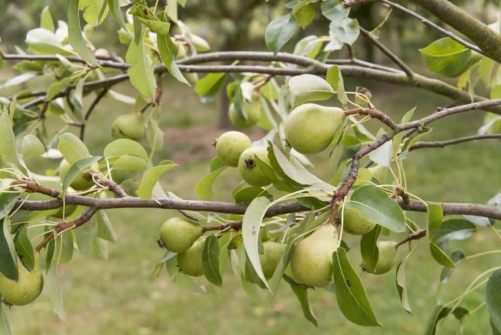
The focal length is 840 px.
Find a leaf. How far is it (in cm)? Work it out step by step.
Pixel: (254, 232)
Opposite edges: (255, 198), (268, 289)
Span in the image = sqrt((268 - 255)^2 + (289 - 198)^2) = 92 px
Real span: about 7.2 cm
Depth = focal length * real span / span in the image = 840 * 7.2 / 92 = 65.7 cm
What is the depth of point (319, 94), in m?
0.739
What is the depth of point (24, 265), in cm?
75.7
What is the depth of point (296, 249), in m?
0.692
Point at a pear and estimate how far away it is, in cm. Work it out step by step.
Pixel: (315, 257)
Opposite edges: (305, 284), (328, 224)
Span in the image = sqrt((328 - 305)^2 + (284 - 224)^2) = 64 px
Real span: about 5.2 cm
Depth = focal length * real span / span in the image = 840 * 5.2 / 64 = 68.2 cm
